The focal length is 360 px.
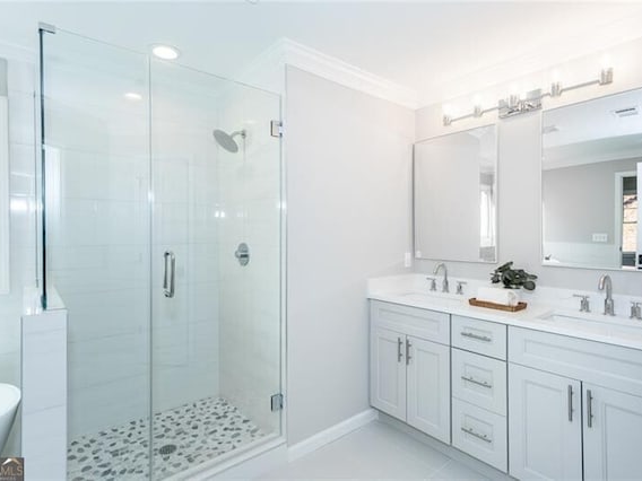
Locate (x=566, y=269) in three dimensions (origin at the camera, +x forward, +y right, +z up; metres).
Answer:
(2.19, 1.49, -0.18)

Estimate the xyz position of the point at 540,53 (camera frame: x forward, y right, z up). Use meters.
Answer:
(2.24, 1.37, 1.17)

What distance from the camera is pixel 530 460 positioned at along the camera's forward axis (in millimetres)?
1818

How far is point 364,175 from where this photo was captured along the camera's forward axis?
103 inches

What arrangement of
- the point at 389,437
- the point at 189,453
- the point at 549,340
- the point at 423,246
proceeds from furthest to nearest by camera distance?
the point at 423,246, the point at 389,437, the point at 189,453, the point at 549,340

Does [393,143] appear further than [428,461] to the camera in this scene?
Yes

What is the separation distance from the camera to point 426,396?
2.28 meters

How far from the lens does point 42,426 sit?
4.26ft

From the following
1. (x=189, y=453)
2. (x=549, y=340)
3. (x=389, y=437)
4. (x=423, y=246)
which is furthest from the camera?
(x=423, y=246)

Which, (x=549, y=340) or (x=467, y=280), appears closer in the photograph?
(x=549, y=340)

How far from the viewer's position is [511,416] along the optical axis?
189 centimetres

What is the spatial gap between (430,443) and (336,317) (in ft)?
3.29

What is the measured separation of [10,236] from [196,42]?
1.57 m

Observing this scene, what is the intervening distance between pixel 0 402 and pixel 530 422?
8.84 feet

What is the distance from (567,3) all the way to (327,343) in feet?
7.59

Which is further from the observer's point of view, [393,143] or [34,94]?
[393,143]

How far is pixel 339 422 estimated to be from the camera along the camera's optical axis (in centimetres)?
246

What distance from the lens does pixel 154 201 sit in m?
2.17

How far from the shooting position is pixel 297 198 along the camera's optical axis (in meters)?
2.25

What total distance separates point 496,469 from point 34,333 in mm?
2303

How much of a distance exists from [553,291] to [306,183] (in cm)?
168

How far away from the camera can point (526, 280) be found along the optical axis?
2268 millimetres

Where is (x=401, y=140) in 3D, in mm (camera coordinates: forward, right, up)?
(2898, 653, 810)
